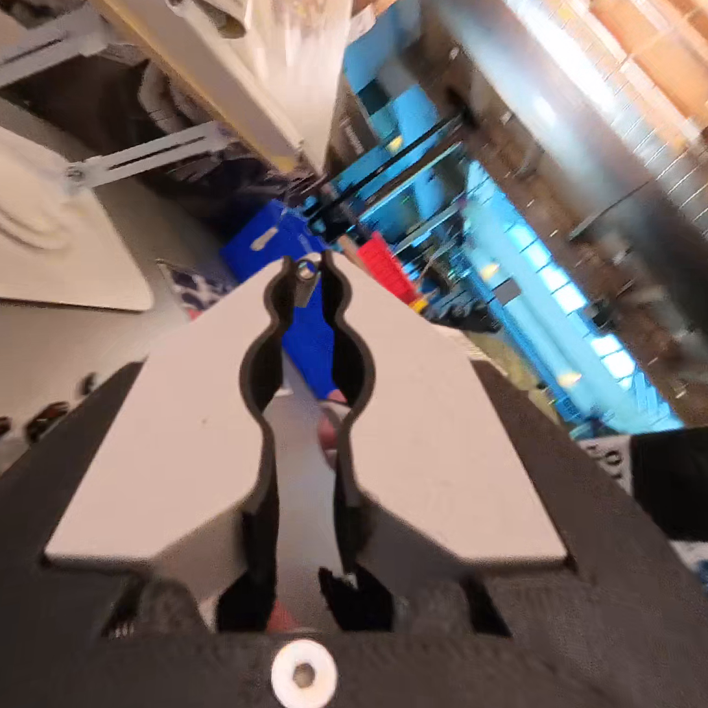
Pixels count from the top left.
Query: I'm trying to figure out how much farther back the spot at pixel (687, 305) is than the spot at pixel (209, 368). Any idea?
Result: Roughly 413cm.
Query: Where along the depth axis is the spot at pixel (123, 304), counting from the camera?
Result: The depth is 38cm.
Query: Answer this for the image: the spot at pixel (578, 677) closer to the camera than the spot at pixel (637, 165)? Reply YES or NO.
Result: YES
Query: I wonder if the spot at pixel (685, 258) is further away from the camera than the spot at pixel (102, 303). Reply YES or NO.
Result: YES
